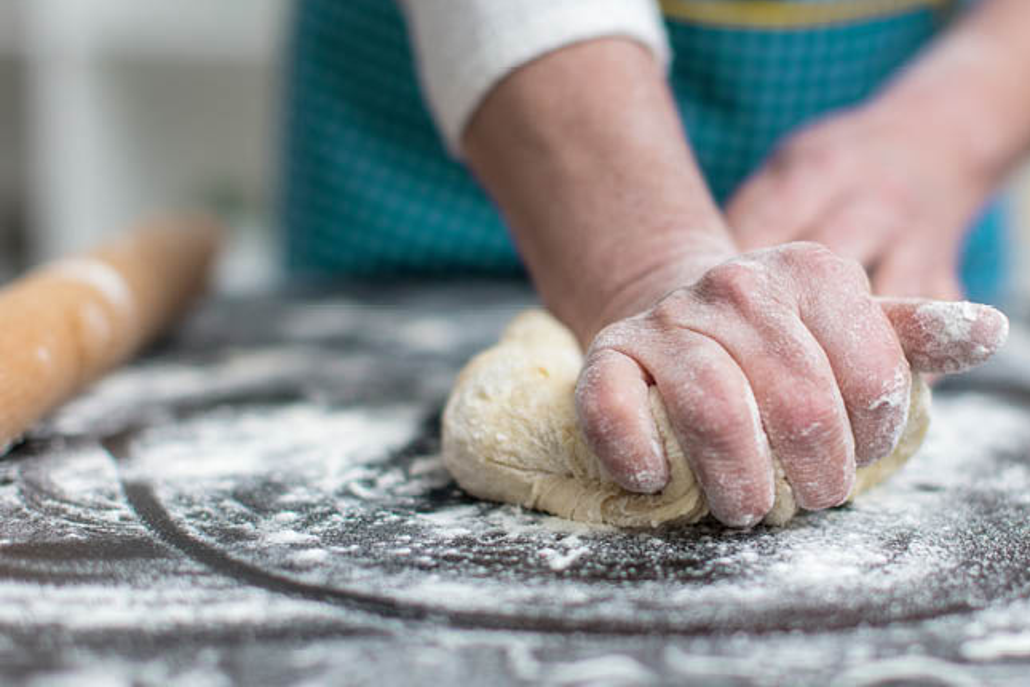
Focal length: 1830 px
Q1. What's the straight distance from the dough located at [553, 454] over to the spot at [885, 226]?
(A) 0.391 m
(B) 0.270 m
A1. B

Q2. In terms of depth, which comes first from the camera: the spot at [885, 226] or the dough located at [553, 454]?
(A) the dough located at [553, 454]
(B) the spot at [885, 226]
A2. A

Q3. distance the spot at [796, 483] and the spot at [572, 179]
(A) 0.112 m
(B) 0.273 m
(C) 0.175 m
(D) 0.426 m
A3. C

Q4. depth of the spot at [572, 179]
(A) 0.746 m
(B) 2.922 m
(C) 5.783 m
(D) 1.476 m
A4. A

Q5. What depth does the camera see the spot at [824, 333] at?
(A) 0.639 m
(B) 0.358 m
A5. A

